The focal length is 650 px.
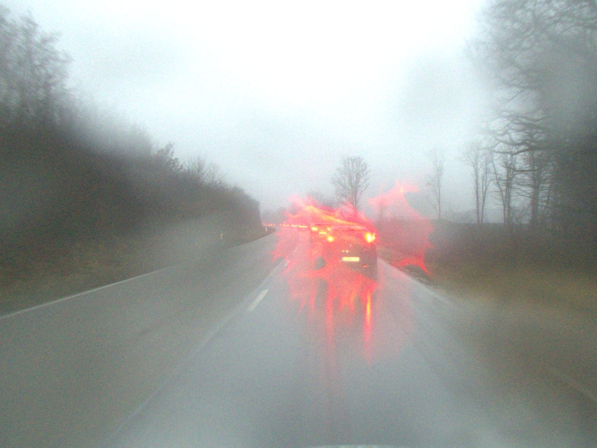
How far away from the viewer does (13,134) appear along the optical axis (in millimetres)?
21681

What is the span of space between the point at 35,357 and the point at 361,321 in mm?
11749

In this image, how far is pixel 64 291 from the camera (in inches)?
572

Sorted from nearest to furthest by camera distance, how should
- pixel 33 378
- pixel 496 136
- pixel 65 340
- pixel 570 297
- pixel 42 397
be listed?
pixel 42 397 < pixel 33 378 < pixel 65 340 < pixel 570 297 < pixel 496 136

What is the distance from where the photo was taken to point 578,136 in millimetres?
27130

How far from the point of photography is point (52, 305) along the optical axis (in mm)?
12643

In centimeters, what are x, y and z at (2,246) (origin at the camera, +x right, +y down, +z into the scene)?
(-868, 63, 1979)

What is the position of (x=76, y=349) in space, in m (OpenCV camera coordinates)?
(-2.67, 1.44, 8.06)

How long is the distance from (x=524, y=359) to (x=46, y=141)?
20.1m

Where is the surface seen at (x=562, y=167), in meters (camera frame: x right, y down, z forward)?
(9.23, -1.87, 22.29)

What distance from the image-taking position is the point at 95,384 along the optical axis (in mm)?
6467

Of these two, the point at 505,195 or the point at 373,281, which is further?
the point at 505,195

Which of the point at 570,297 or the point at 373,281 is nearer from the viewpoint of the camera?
the point at 373,281

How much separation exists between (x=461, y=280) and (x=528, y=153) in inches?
496

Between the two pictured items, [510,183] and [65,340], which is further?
[510,183]

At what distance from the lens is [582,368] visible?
7.00m

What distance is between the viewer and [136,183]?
117ft

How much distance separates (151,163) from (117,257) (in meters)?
12.1

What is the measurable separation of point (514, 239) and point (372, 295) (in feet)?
38.6

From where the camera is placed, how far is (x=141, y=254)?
99.9ft

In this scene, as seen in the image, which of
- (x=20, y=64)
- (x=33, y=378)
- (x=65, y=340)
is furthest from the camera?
(x=20, y=64)

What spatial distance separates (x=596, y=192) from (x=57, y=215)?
18.8m

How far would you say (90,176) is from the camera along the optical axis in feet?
91.7
